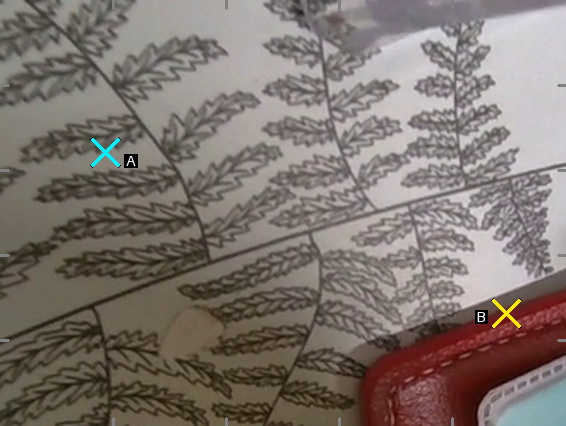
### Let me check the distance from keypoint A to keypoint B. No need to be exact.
About 2 inches.

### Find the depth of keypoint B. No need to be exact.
Estimated at 4 inches.

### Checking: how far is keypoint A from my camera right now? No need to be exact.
Estimated at 3 inches.

